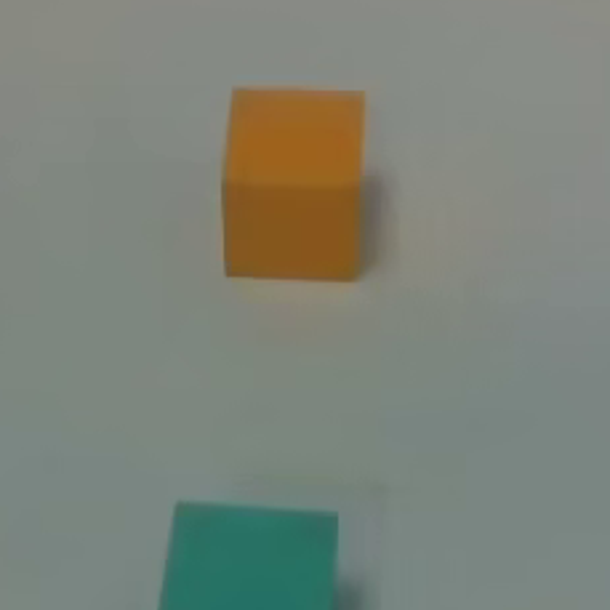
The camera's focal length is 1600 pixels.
Input: Please check if the orange block at <297, 142>'s width goes beyond 2.1 cm. Write 1 for yes and 0 for no.
Output: 1
Input: What's the span of the orange block at <297, 142> along its longest direction?
Output: 5.5 cm
Input: What's the depth to the orange block at <297, 142>?
Output: 46.2 cm
